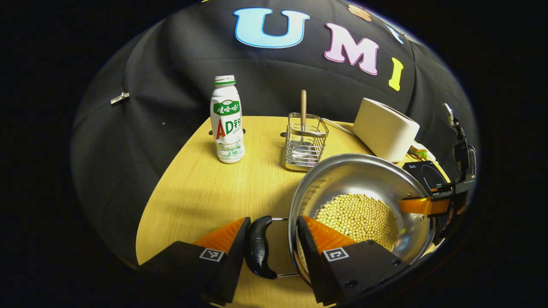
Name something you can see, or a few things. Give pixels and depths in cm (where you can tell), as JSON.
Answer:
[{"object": "drink bottle", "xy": [227, 122], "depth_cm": 21.5}, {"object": "wire rack", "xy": [305, 143]}, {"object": "black induction cooktop", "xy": [428, 171]}, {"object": "white toaster", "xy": [385, 128], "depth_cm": 30.3}, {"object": "wooden table", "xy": [201, 188], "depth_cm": 21.0}, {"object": "steel pot", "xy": [360, 176], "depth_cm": 21.4}]

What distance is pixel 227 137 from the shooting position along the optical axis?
0.235 metres

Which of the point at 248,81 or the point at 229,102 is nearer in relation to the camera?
the point at 229,102

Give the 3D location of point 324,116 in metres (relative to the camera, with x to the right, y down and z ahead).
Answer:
(0.245, -0.234, 0.662)

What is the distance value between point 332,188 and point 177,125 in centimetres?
64.2

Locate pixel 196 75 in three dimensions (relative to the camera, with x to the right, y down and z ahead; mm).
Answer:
(-314, -359, 381)

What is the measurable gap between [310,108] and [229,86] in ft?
1.689

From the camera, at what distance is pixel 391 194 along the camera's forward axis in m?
0.192

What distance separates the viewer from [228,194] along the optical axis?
213mm

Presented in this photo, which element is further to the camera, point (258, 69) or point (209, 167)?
point (258, 69)

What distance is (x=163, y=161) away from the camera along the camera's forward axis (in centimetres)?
50.2

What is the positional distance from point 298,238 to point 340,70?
0.731 m

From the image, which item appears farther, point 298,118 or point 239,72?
point 239,72

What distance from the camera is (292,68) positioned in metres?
0.468

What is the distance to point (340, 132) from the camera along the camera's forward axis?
0.483 m

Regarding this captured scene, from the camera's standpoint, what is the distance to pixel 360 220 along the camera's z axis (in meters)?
0.168

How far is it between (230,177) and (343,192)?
207mm

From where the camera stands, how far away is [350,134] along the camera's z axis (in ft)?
1.576
